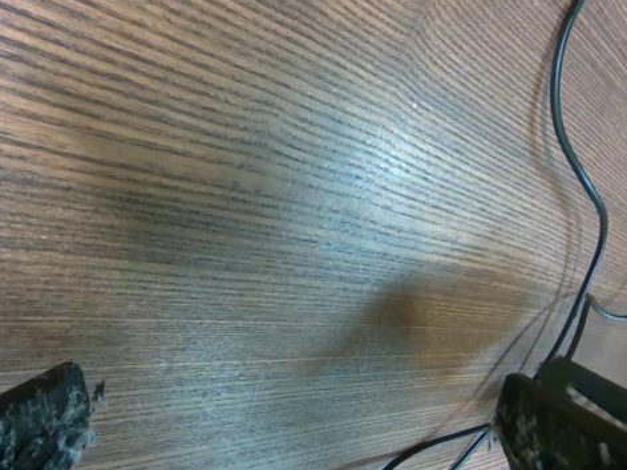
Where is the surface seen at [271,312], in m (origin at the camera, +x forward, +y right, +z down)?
(0.139, -0.014, 0.025)

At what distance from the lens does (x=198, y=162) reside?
0.350 ft

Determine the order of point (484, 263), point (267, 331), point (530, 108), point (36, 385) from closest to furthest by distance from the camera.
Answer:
point (36, 385) → point (267, 331) → point (530, 108) → point (484, 263)

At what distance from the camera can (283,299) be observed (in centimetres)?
14.0

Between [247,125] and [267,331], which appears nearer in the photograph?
[247,125]

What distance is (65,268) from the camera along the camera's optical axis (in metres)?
0.10

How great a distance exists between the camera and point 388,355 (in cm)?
18.7

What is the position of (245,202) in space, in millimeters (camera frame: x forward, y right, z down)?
(118, -19, -9)

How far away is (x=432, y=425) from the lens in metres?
0.24

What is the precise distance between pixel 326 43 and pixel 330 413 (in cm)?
14.1

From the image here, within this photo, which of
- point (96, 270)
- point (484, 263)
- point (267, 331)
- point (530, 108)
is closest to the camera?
point (96, 270)

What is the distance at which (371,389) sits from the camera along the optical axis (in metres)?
0.19

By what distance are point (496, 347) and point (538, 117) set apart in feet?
0.42

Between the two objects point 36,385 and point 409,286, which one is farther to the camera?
point 409,286

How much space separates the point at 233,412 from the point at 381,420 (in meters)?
0.09

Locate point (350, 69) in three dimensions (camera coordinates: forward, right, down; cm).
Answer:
(12.1, 1.0, -4.6)

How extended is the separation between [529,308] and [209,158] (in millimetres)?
215

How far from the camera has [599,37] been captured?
0.18 metres

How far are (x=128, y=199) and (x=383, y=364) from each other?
0.429 feet

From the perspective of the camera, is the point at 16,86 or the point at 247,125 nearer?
the point at 16,86

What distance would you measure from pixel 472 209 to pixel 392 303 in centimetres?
5.1

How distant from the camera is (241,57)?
10.3 cm

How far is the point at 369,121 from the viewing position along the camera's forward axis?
13.2 cm
